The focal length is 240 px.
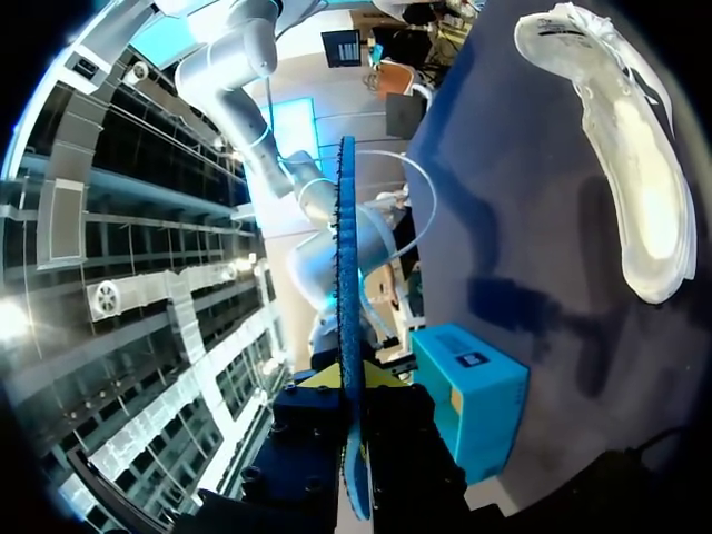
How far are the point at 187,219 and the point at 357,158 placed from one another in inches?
173.53

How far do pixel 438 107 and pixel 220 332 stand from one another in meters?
5.831

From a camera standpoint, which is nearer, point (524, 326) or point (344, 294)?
point (344, 294)

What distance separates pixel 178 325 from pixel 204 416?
210.1 cm

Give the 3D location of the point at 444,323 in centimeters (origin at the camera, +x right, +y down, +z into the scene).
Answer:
(30.1, 16.9, 73.3)

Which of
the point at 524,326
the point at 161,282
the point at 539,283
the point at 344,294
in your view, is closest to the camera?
the point at 344,294

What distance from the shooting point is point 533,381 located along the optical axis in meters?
0.284

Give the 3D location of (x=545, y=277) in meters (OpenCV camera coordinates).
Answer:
(0.285, 0.008, 0.265)

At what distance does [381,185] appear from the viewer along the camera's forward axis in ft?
6.826

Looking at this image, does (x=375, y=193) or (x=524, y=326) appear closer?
(x=524, y=326)

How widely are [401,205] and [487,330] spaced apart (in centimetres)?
130.4

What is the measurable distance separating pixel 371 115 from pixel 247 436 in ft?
22.574

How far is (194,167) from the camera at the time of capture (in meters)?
4.267

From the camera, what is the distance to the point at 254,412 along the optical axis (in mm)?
5091

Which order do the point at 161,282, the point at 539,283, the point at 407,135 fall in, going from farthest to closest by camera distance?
the point at 161,282, the point at 407,135, the point at 539,283

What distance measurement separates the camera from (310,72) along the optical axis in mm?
1871

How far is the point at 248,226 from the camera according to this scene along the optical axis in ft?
20.834

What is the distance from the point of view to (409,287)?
6.044 feet

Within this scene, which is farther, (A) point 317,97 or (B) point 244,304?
(B) point 244,304

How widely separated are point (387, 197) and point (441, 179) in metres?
1.369

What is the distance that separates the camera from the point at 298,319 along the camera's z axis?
98.43 inches

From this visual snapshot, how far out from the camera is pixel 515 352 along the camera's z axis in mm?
347

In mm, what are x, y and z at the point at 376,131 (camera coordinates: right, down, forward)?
(212, -1326, 1932)
